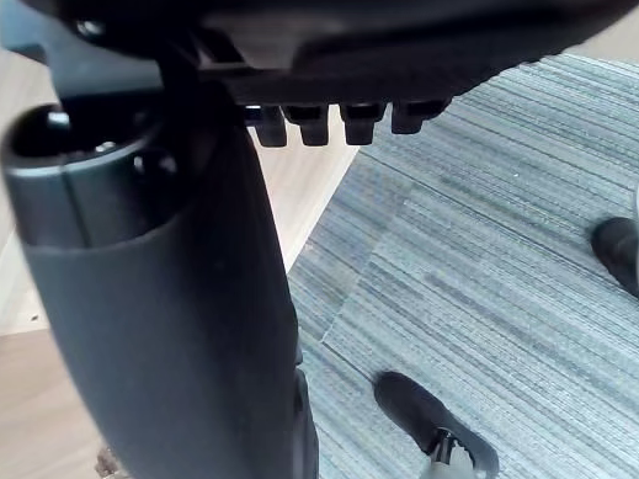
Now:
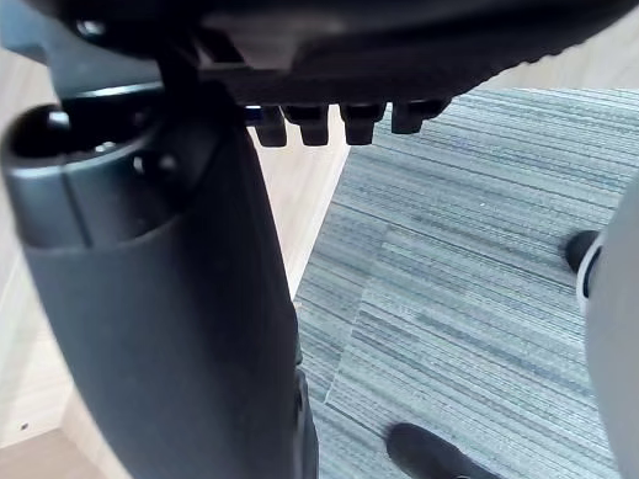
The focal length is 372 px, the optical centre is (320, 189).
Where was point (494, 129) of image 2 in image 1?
[545, 99]
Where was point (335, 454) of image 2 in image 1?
[323, 389]
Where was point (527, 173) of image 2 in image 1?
[570, 149]
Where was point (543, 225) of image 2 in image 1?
[574, 206]
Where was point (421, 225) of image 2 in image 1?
[447, 188]
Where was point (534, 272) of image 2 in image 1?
[555, 251]
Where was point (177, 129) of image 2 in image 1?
on the gripper
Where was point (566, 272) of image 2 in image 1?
[588, 256]
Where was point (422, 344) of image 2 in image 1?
[426, 302]
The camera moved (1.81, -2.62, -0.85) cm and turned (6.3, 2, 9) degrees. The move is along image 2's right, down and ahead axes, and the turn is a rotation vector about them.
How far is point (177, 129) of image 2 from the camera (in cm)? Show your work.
Match in image 1: it moves with the camera, so can't triangulate
Estimated depth ≈ 5.3 cm
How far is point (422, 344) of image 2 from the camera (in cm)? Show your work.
Match in image 1: (426, 302)
Lens distortion: small
With the camera's turn undone = (426, 302) rotated by (-6.3, -2, -9) degrees = (436, 329)
Disparity in y = 329 - 344 = -15 px
Pixels from centre = 329 - 189 = 140 px
Depth = (focal length × move down - pixels from centre × move ahead) / disparity = (372 × (-2.62) - 140 × (-0.85)) / (-15) = (-974.64 - (-119)) / (-15) = -855.64 / (-15) = 57.0 cm
